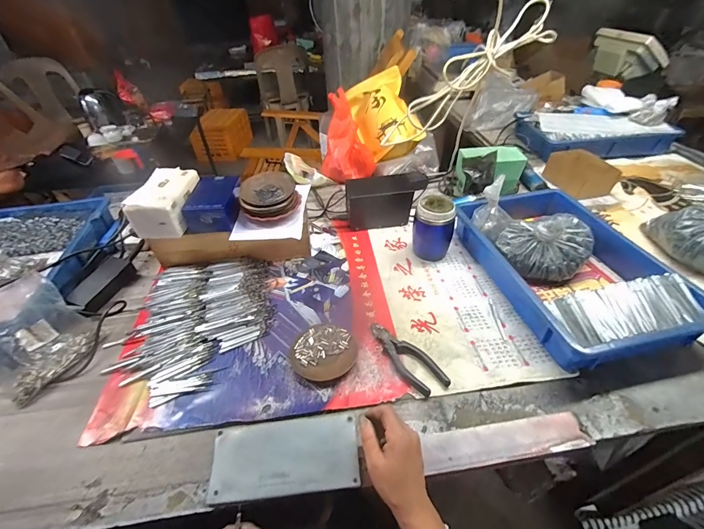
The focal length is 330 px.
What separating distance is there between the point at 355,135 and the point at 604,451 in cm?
108.0

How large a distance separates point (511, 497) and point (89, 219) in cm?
130.0

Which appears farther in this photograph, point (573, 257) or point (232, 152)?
point (232, 152)

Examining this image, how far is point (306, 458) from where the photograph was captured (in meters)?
0.46

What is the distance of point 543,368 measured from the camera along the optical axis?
21.38 inches

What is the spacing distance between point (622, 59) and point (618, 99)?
1.042 feet

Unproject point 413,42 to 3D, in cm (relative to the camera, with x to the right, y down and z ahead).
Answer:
(33.1, -118.4, 177.3)

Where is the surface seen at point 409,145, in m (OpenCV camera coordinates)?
(0.181, -0.376, 1.050)

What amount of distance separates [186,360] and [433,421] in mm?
421

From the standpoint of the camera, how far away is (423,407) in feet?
1.66

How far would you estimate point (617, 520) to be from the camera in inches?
32.38

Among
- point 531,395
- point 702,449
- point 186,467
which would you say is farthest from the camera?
point 702,449

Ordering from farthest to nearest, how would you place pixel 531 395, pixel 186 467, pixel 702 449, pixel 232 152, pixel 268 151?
pixel 232 152 > pixel 268 151 > pixel 702 449 > pixel 531 395 > pixel 186 467

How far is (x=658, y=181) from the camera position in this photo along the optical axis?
935 millimetres

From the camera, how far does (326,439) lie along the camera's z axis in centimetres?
47.4

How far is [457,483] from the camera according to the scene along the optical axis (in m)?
0.94

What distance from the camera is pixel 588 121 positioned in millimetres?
1044

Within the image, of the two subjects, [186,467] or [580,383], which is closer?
[186,467]

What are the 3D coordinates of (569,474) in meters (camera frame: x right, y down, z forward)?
(0.558, 0.539, 0.852)

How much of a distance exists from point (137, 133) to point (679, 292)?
198.1 centimetres

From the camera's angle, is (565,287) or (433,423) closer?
(433,423)

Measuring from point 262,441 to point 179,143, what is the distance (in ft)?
6.35

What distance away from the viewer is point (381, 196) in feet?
2.61
